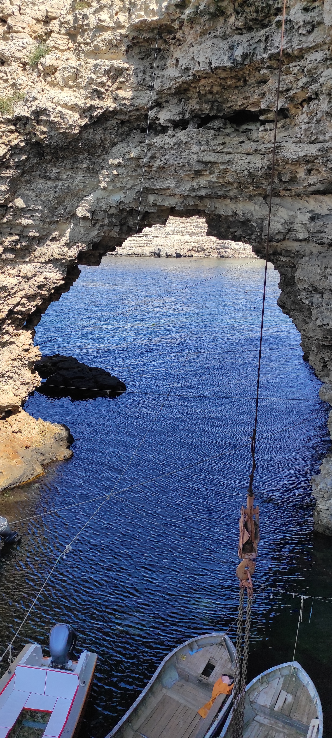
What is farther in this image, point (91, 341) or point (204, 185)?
point (91, 341)

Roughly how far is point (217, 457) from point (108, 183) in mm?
14522

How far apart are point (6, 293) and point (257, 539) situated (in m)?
18.0

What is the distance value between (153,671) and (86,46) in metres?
22.8

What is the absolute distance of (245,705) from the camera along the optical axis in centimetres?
1300

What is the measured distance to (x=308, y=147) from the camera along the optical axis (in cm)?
1756

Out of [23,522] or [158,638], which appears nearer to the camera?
[158,638]

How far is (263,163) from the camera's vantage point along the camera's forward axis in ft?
62.4

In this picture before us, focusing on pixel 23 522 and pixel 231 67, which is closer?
pixel 231 67

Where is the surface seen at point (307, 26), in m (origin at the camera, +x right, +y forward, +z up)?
(4.42, 15.85, 10.72)

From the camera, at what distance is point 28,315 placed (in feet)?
89.0

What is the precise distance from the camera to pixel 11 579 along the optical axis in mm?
18188

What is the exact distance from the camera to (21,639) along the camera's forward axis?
15508mm

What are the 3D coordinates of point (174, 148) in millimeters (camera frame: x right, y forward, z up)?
(350, 20875, 9079)

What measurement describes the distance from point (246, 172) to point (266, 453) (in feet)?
47.5

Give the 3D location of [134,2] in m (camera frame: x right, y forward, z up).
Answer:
(-1.17, 19.17, 13.86)

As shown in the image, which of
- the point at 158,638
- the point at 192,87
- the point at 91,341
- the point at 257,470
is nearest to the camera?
the point at 158,638

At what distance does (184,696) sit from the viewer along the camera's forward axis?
13328 mm

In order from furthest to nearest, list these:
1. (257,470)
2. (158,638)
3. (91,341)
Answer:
(91,341) > (257,470) > (158,638)

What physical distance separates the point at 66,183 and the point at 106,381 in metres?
15.4

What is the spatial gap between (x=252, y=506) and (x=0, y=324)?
1850 cm

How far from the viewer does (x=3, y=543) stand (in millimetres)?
19875

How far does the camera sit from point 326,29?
50.6 feet
